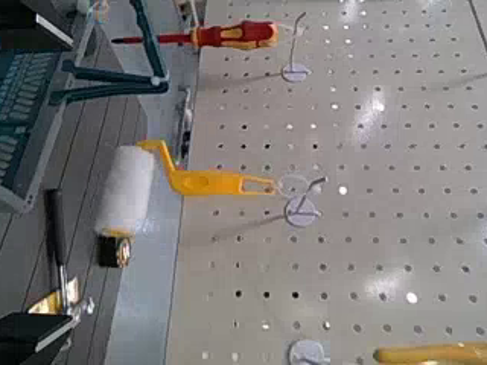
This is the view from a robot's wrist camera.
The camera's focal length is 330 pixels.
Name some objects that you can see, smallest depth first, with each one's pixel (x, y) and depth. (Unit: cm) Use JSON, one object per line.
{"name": "yellow paint roller", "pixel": [127, 189], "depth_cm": 28.7}
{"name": "yellow tool handle", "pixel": [187, 183], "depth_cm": 29.7}
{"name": "white pegboard hook", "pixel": [300, 212], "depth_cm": 36.4}
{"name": "red yellow screwdriver", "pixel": [245, 35], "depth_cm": 37.9}
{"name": "white pegboard hook", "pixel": [292, 72], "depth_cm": 44.7}

